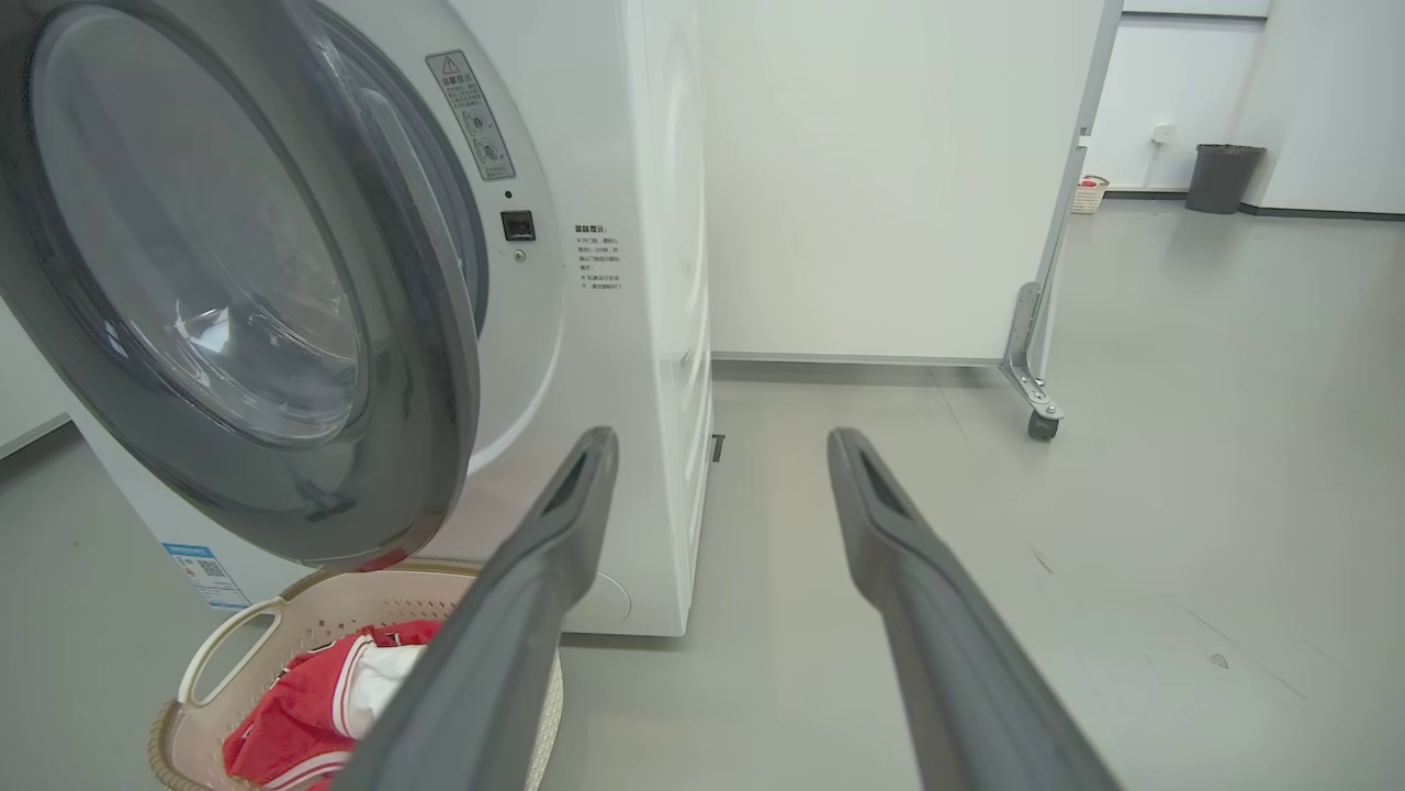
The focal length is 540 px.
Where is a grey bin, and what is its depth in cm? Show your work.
Location: (1223, 177)
Endpoints: (1193, 171), (1248, 183)
Size in the image = sqrt((1248 - 1193)^2 + (183 - 171)^2) = 56 px
Real size: about 25.0 cm
Depth = focal length * real size / size in the image = 540 * 25.0 / 56 = 241.1 cm
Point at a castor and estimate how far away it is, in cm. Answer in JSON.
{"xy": [1043, 430], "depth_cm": 92.3}
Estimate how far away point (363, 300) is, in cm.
27.9
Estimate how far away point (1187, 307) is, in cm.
147.4
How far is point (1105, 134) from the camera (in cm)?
276.3
